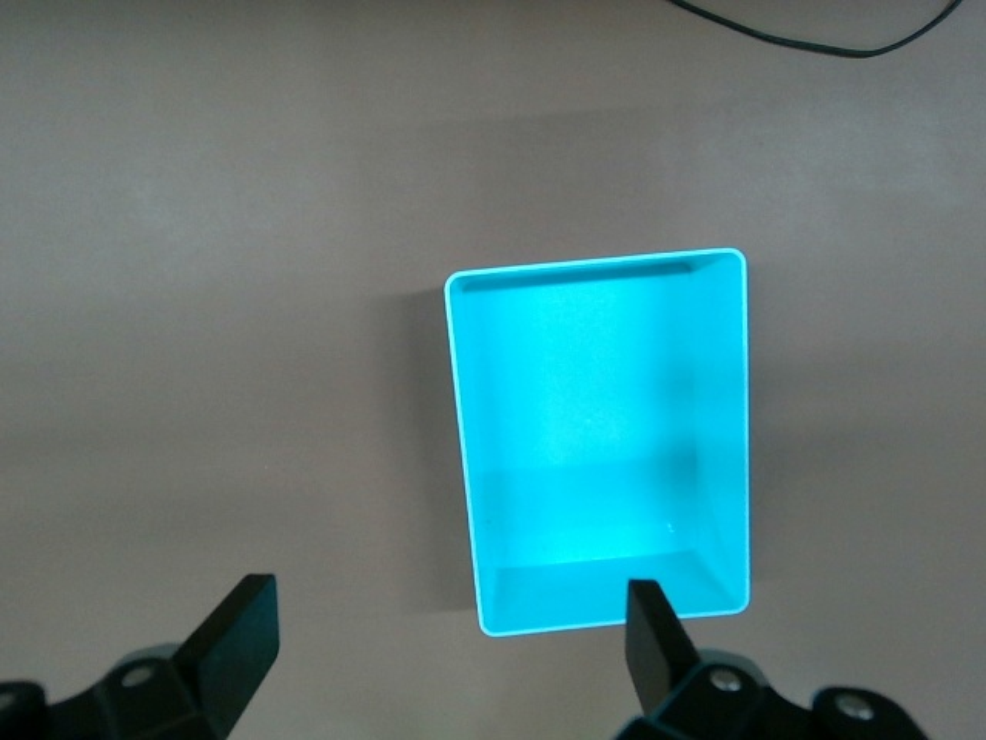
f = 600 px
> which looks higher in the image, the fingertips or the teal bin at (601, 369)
the teal bin at (601, 369)
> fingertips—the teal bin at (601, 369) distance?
44.6 cm
